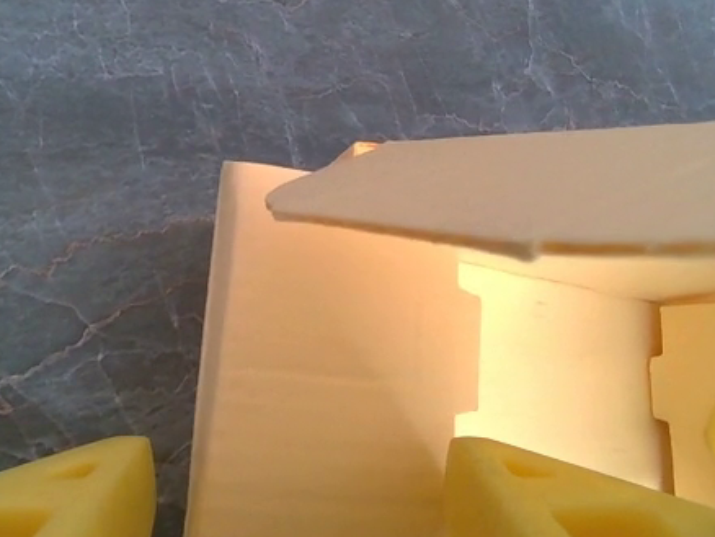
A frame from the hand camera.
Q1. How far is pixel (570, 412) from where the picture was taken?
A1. 17.4 cm.

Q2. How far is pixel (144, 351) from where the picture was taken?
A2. 12.5 cm.

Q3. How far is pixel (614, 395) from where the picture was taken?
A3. 18.1 cm.

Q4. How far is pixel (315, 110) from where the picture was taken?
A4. 15.6 cm.

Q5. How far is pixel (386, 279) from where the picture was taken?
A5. 10.2 cm.

